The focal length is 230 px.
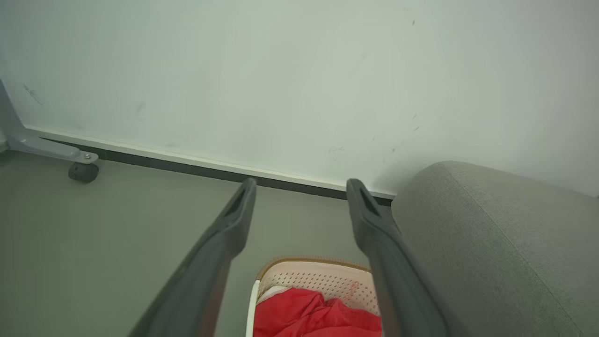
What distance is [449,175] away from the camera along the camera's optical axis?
1.944 feet

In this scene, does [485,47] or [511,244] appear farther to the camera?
[485,47]

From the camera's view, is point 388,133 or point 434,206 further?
point 388,133

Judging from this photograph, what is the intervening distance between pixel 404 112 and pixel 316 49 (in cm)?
32.0

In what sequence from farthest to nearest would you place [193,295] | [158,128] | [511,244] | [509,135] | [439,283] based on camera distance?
[509,135], [158,128], [439,283], [511,244], [193,295]

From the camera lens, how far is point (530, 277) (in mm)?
387

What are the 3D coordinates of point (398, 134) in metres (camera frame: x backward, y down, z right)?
(-0.713, -0.143, 0.311)

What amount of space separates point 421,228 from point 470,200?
0.136 meters

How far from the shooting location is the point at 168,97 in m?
0.572

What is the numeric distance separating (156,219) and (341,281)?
0.490 meters

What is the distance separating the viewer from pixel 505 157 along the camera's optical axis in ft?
2.677

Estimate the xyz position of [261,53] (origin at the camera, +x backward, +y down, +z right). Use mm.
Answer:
(-534, -302, -95)

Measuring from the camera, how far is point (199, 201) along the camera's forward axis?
2.169ft

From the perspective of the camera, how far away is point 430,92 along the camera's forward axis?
2.085ft

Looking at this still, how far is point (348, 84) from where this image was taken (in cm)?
60.1

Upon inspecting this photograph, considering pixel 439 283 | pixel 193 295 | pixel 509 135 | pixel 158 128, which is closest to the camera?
pixel 193 295

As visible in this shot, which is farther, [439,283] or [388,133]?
[388,133]

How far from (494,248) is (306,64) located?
58.6cm

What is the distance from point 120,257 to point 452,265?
2.447 feet

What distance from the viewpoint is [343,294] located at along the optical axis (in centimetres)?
53.7

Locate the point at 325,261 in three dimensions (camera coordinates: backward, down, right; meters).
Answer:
(-0.487, 0.180, 0.054)

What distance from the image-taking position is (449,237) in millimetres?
526

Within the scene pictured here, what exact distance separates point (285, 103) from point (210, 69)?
7.96 inches
